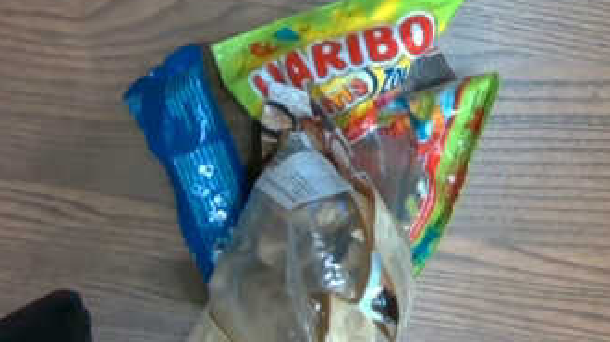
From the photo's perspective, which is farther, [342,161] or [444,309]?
[444,309]

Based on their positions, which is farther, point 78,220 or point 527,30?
point 78,220

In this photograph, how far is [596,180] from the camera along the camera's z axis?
1.182 ft

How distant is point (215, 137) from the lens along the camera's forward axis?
32.2cm

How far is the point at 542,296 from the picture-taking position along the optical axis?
1.223 ft

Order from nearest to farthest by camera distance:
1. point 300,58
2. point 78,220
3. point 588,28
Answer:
point 300,58
point 588,28
point 78,220

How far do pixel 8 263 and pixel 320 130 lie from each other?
0.21 meters

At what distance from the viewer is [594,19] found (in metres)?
0.35

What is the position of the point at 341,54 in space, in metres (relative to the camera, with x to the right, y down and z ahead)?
(0.019, -0.060, 0.308)

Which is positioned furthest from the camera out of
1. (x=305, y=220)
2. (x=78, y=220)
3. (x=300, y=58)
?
(x=78, y=220)

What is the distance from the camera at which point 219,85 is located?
1.166 feet

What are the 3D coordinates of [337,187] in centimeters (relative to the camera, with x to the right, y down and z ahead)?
(1.6, 0.7, 28.3)

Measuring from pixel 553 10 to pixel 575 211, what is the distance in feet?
0.42

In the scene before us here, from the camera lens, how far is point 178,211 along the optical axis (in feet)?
1.12

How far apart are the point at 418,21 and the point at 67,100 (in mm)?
207

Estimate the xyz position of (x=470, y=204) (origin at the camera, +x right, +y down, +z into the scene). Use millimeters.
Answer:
(103, 21, 366)

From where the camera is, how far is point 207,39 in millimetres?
359

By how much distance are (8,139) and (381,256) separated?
23.1 cm

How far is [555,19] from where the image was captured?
1.140 ft

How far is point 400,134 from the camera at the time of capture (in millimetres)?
309

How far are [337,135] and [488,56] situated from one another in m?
0.12

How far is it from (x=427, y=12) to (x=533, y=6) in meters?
0.09

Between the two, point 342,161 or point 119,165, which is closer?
point 342,161
